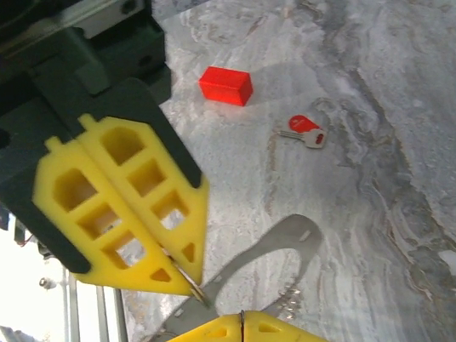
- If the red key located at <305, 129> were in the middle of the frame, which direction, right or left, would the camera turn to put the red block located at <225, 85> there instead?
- Left
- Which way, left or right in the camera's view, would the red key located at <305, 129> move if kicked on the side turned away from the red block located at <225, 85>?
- Left
